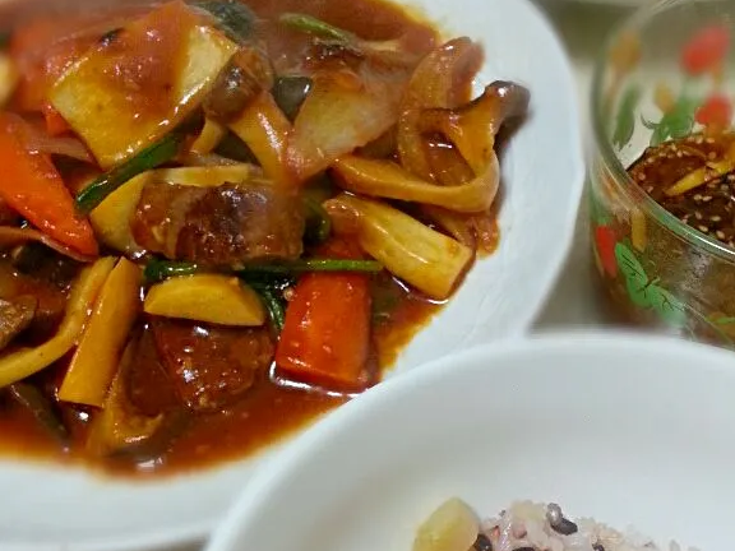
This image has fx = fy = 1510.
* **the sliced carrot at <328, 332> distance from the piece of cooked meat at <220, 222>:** 4.5 centimetres
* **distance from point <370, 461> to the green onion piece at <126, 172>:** 16.0 centimetres
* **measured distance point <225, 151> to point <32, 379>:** 9.7 centimetres
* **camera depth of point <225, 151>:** 48.3 centimetres
